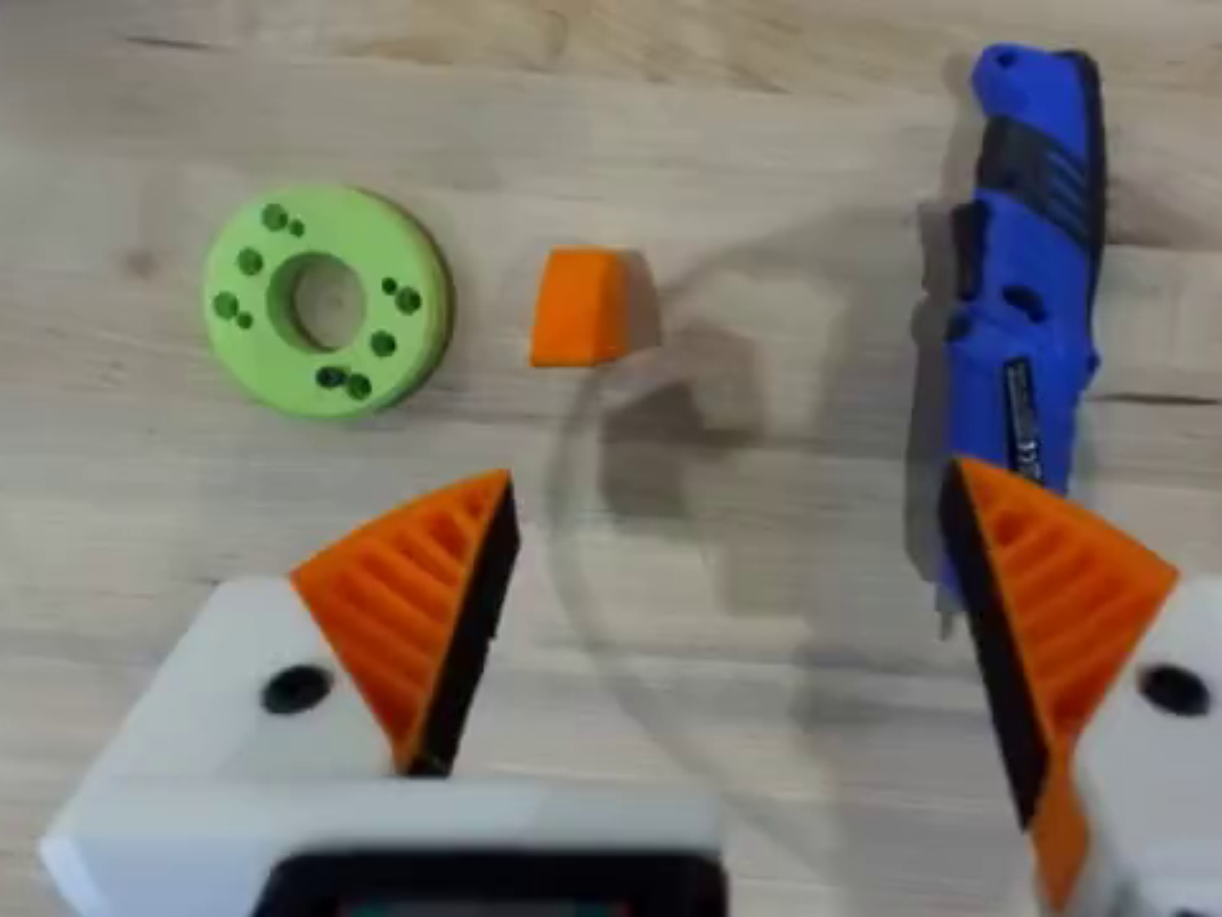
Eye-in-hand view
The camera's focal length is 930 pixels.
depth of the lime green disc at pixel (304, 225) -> 0.346 m
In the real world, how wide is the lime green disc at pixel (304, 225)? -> 0.092 m
